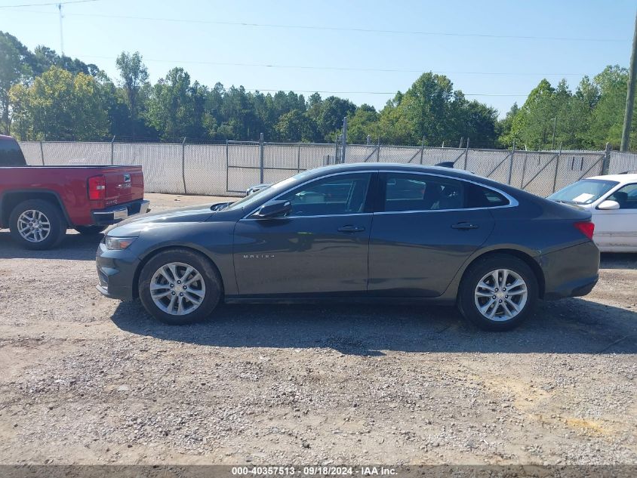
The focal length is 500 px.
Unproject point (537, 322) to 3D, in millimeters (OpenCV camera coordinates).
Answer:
(2284, 865, 5201)

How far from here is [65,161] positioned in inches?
828

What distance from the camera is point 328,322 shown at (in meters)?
5.03

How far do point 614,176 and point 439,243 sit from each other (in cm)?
565

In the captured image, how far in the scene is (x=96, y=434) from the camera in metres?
3.07

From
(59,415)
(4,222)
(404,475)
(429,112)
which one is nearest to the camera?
(404,475)

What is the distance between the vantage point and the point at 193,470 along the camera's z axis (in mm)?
2736

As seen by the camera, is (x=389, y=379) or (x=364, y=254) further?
(x=364, y=254)

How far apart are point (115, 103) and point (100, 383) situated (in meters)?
83.1

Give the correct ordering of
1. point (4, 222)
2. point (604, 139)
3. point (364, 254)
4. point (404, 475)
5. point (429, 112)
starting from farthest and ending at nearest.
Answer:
point (429, 112)
point (604, 139)
point (4, 222)
point (364, 254)
point (404, 475)

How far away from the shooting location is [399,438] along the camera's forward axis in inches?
120

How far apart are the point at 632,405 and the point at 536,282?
1.58 metres

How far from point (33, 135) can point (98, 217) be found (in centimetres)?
4649

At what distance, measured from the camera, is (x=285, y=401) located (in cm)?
348

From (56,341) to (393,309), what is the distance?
10.9 feet

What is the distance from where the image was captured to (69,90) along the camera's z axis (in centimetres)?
4811

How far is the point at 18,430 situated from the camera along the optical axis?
3102mm

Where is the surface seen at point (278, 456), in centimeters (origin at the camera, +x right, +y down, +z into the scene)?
(-23, 125, 286)

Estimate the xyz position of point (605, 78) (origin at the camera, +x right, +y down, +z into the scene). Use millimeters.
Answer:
(29705, -16550, 51647)

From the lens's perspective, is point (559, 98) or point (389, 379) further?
point (559, 98)

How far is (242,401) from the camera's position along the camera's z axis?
346 centimetres

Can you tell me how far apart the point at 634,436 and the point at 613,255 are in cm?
667

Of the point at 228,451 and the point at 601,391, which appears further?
the point at 601,391
